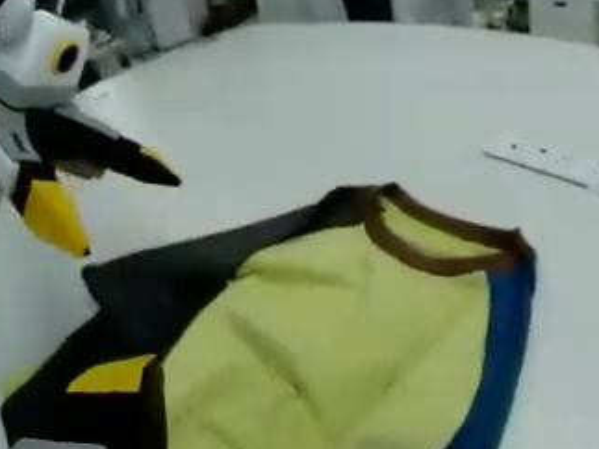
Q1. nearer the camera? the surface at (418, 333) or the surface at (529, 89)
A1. the surface at (418, 333)

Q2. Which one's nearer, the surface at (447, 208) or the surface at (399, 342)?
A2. the surface at (399, 342)

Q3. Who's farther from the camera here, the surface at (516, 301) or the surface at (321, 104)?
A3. the surface at (321, 104)

